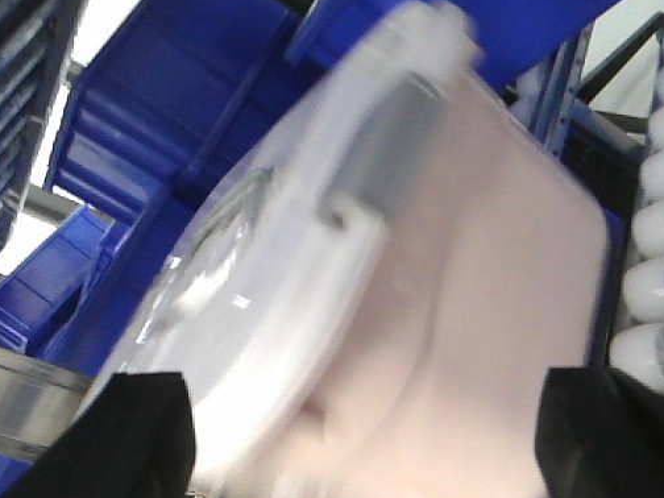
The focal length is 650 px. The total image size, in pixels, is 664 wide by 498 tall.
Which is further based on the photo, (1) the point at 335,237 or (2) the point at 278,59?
(2) the point at 278,59

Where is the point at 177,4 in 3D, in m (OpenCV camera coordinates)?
(-0.209, -0.332, 0.898)

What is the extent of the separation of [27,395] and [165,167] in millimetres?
391

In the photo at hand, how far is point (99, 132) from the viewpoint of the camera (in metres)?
0.860

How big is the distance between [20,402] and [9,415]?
11 millimetres

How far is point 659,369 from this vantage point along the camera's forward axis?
1.008 feet

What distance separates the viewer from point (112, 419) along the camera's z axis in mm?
103

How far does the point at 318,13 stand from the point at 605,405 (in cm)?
54.1

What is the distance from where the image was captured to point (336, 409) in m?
0.233

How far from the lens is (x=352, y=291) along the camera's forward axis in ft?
0.705

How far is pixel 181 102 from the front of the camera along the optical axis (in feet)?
2.774

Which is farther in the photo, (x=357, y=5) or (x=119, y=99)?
(x=119, y=99)

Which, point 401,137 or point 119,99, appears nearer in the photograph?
point 401,137

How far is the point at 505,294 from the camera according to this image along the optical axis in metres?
0.286

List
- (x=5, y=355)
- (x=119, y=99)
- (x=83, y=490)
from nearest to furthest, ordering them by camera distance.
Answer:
(x=83, y=490) → (x=5, y=355) → (x=119, y=99)

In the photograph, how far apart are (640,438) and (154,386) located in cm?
7.7

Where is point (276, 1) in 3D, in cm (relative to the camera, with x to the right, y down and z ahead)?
(-8.0, -35.7, 95.0)

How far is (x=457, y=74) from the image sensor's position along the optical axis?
0.964 ft

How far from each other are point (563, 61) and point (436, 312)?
0.385 metres

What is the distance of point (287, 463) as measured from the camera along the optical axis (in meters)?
0.241

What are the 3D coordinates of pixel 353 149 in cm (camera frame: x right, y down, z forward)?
(0.8, -3.8, 25.0)

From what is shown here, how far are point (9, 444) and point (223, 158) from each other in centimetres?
43.1

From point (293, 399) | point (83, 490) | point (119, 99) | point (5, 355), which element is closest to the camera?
point (83, 490)
